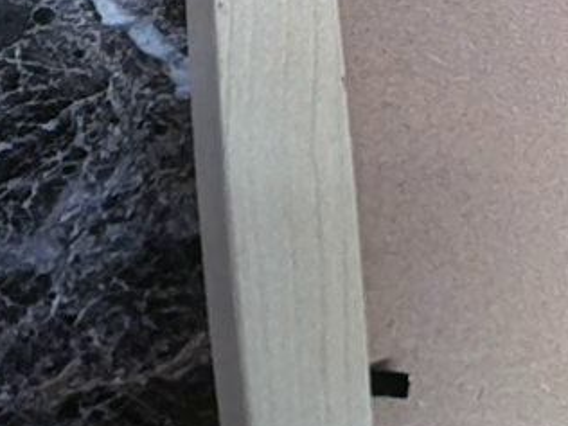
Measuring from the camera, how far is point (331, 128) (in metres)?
0.086

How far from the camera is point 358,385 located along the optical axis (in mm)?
84

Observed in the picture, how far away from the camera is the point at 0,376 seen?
92 millimetres

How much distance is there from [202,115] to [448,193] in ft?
0.151

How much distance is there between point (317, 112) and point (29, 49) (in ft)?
0.167

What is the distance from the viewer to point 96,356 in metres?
0.097

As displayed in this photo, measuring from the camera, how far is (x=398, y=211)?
0.337 ft

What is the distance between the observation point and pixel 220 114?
3.22 inches

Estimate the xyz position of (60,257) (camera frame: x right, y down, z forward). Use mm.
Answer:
(-37, 7, 96)

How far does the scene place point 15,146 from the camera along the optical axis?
95 millimetres

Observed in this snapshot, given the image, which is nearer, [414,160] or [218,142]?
[218,142]

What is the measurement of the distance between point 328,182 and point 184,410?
47 mm

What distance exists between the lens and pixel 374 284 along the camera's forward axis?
0.100 meters

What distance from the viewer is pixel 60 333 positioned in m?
0.096

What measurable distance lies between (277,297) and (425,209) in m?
0.036

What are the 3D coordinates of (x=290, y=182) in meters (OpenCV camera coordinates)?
(0.001, -0.004, 0.084)

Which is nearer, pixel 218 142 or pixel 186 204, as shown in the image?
pixel 218 142

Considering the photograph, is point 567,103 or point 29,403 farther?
point 567,103

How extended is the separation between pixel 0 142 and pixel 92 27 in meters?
0.025

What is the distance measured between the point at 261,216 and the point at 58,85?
44 millimetres

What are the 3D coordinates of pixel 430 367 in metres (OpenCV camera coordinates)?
(0.025, 0.026, 0.101)
